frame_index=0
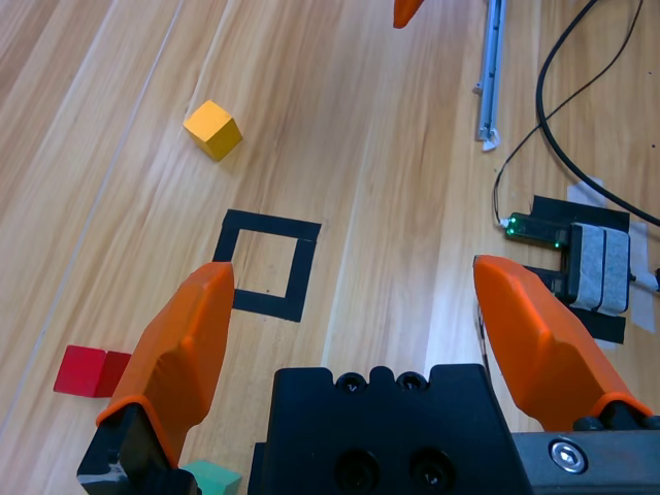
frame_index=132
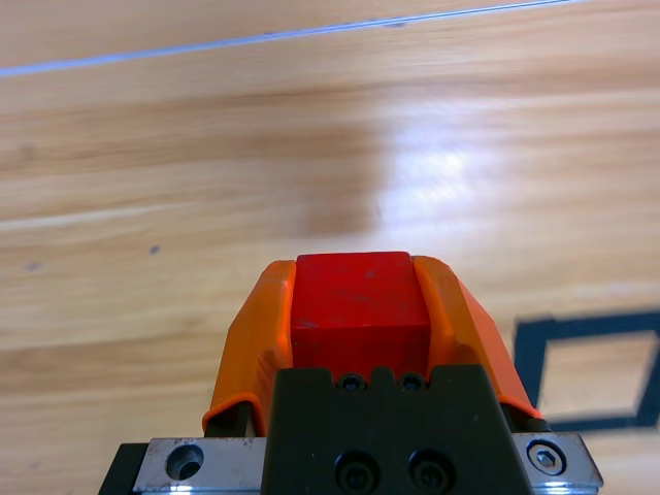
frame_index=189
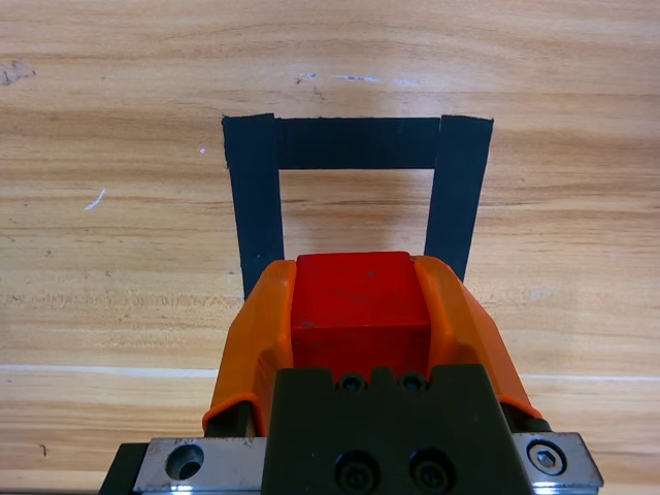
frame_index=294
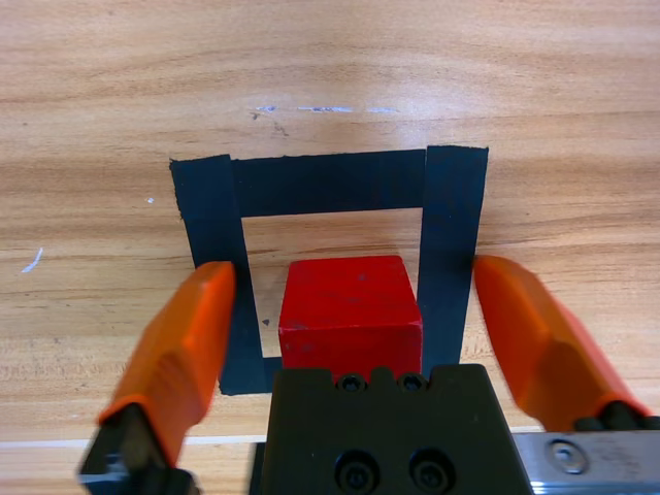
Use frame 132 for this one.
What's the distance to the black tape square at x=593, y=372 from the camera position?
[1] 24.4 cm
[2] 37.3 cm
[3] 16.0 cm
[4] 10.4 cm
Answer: [1] 24.4 cm
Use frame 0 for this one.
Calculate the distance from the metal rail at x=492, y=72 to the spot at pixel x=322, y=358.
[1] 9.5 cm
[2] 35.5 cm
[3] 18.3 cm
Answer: [2] 35.5 cm
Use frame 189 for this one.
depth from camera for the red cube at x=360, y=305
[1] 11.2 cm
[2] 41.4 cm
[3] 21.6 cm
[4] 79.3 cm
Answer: [1] 11.2 cm
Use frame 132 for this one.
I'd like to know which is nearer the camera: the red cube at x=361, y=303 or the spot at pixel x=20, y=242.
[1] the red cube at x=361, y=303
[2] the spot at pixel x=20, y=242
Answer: [1] the red cube at x=361, y=303
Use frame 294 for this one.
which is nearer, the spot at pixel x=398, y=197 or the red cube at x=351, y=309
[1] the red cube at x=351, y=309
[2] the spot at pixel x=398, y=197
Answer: [1] the red cube at x=351, y=309
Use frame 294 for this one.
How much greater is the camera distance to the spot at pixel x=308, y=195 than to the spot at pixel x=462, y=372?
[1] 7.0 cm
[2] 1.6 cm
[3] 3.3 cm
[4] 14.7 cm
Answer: [1] 7.0 cm
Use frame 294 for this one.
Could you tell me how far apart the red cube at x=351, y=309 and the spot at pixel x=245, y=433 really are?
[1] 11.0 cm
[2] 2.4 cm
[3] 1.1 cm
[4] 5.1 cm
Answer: [1] 11.0 cm
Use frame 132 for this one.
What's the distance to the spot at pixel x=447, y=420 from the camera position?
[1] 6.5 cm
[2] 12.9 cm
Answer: [1] 6.5 cm
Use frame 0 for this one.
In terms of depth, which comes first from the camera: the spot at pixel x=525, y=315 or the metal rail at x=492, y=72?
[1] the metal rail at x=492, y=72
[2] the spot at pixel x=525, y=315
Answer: [2] the spot at pixel x=525, y=315
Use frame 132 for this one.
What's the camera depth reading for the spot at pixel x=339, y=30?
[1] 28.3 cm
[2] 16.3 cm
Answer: [2] 16.3 cm
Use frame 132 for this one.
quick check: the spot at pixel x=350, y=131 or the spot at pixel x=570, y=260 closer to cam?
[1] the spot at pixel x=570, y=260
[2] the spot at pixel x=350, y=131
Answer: [2] the spot at pixel x=350, y=131
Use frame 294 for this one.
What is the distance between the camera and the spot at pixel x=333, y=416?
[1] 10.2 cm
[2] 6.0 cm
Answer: [2] 6.0 cm
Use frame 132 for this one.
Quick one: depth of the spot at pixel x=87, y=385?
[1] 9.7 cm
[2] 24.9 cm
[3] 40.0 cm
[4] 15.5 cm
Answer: [2] 24.9 cm
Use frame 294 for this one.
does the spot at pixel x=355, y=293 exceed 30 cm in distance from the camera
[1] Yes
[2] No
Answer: [2] No
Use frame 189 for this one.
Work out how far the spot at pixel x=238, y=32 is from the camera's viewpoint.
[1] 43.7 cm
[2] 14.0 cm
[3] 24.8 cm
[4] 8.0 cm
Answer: [2] 14.0 cm
